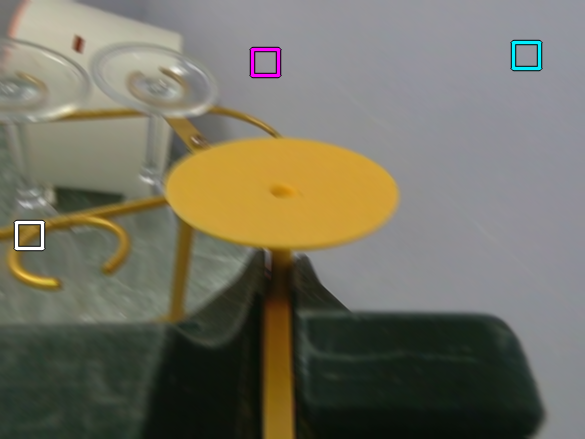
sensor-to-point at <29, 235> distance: 115 millimetres
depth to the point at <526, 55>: 241 millimetres
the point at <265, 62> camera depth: 442 millimetres
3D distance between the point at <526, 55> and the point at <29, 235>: 296 millimetres
